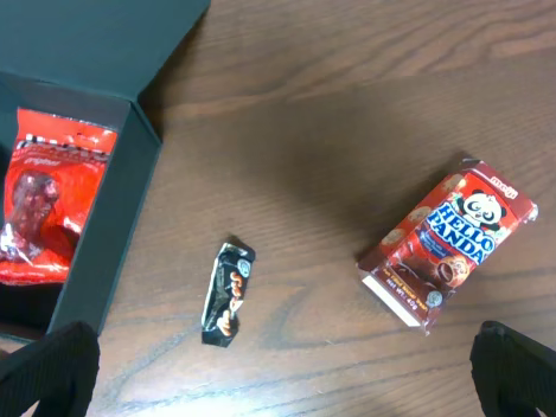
The black box at pixel (58, 57) is the target. How far do I shift sideways and vertically to align, in centimeters?
=> 17.5 centimetres to the left, 5.7 centimetres up
how far is the hand from the dark wrapper at pixel (235, 258) at the finger tips
(Unit: centimeters)
=> about 23.0 centimetres
Measured only along the gripper's pointing direction, how far away from the fingertips is the black box at pixel (58, 57), in centimeters?
=> about 24.5 centimetres
